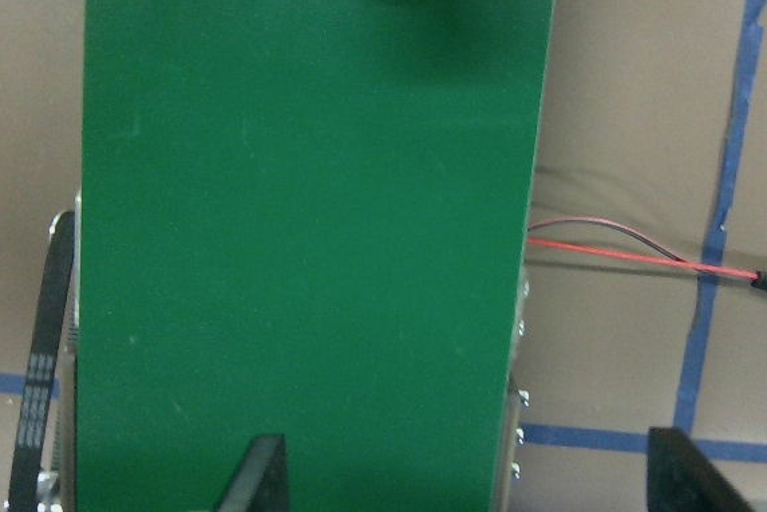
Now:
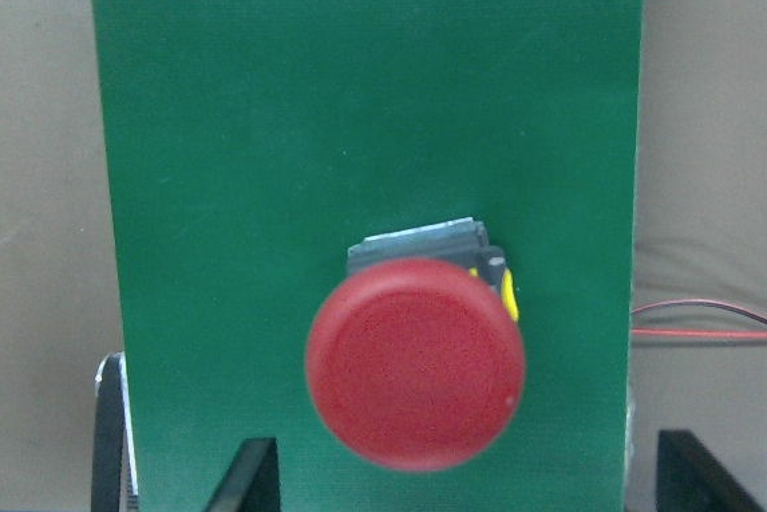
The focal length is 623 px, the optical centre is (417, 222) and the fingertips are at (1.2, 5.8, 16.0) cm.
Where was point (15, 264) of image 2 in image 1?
out of view
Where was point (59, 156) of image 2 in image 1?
[37, 30]
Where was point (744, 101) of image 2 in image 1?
[658, 51]
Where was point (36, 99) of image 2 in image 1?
out of view
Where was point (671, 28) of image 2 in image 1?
out of view
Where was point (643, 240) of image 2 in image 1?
[559, 169]
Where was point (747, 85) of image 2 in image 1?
[662, 37]
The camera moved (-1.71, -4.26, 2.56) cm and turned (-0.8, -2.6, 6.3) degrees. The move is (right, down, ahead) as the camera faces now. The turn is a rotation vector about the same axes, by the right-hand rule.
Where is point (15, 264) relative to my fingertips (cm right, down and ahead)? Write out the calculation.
In image 1: out of view, so can't triangulate
Depth by eye ≈ 25.9 cm
Right of the camera = (x - centre x) · depth / focal length = (15 - 417) · 25.9 / 623 = -16.7 cm
Down from the camera = (y - centre y) · depth / focal length = (264 - 222) · 25.9 / 623 = 1.7 cm
Offset = (right, down, depth) - fingertips = (-16.7, 1.7, 25.9) - (1.2, 5.8, 16.0) = (-17.9, -4.1, 9.9) cm
If I closed now, would that point be between the fingertips? no
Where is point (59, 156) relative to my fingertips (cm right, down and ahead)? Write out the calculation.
In image 1: (37, 30)
Lens distortion: small
Corrected for the turn = (37, 30) rotated by (0.8, 2.6, -6.3) degrees = (55, 66)
Disparity in y = 66 - 156 = -90 px
Pixels from centre = 66 - 222 = -156 px
Depth = (focal length · move down - pixels from centre · move ahead) / disparity = (623 · (-4.26) - (-156) · 2.56) / (-90) = (-2653.98 - (-399.36)) / (-90) = -2254.62 / (-90) = 25.1 cm
Right of the camera = (x - centre x) · depth / focal length = (59 - 417) · 25.1 / 623 = -14.4 cm
Down from the camera = (y - centre y) · depth / focal length = (156 - 222) · 25.1 / 623 = -2.7 cm
Offset = (right, down, depth) - fingertips = (-14.4, -2.7, 25.1) - (1.2, 5.8, 16.0) = (-15.6, -8.5, 9.1) cm
If I closed now, would that point be between the fingertips? no
